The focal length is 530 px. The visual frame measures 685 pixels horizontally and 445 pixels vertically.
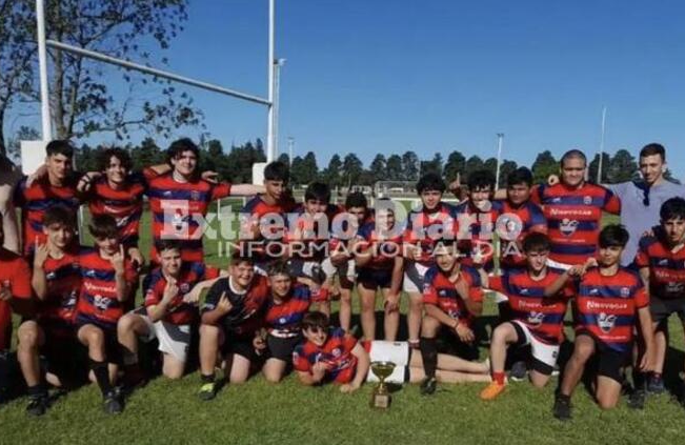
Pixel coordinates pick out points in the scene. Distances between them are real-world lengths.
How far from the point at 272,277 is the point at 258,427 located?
1.33 meters

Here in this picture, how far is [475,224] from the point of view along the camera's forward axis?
5517 millimetres

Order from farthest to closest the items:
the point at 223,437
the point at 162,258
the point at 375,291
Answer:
the point at 375,291, the point at 162,258, the point at 223,437

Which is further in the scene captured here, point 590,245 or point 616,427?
point 590,245

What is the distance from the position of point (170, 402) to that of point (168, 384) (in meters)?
0.41

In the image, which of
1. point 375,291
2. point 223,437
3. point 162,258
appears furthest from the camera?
point 375,291

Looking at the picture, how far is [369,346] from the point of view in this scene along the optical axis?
5034mm

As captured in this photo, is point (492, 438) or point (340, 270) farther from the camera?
point (340, 270)

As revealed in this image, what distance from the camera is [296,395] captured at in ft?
14.9

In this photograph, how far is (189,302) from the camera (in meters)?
4.89

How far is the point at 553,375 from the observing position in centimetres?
515

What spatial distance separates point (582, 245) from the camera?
201 inches

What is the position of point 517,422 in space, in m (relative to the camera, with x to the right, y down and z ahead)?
(1.36, 1.56, 4.12)

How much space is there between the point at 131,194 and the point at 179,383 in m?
1.90

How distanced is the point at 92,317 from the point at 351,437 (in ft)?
7.92

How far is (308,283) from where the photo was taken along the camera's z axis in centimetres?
538

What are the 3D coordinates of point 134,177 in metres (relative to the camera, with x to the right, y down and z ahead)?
(-2.10, -0.45, 5.35)

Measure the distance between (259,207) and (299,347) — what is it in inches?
62.2

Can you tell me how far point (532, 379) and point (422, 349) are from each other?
1051mm

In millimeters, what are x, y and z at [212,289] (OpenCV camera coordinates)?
(-1161, 600, 4715)

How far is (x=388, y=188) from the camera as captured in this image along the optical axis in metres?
60.3

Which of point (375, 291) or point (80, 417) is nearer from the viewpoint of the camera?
point (80, 417)

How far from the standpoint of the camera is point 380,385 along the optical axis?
4372 millimetres
